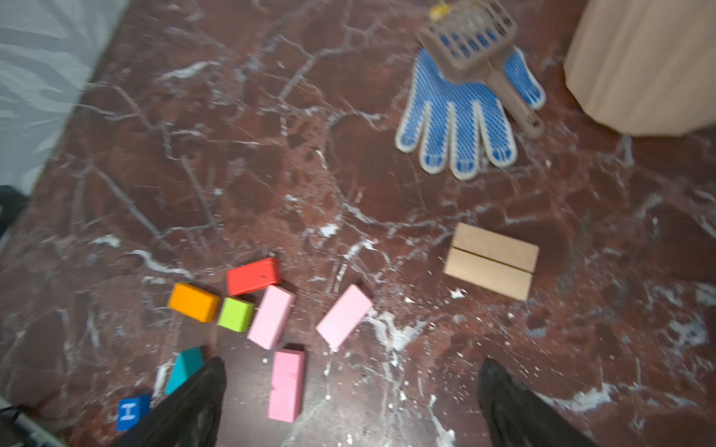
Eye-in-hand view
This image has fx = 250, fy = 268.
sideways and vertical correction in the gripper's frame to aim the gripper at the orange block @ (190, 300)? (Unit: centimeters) left by 19.1, then down by 12.9
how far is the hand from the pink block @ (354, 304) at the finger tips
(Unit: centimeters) 17.7
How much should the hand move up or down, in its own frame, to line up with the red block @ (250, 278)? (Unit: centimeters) down by 10.0
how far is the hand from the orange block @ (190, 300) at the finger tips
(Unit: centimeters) 29.2
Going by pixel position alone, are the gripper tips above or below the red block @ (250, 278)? below
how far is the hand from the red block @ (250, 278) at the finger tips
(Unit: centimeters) 23.6
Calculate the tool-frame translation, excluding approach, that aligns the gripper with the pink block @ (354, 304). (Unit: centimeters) right by 0.8, then down by 10.4
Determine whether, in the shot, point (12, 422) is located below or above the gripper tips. below
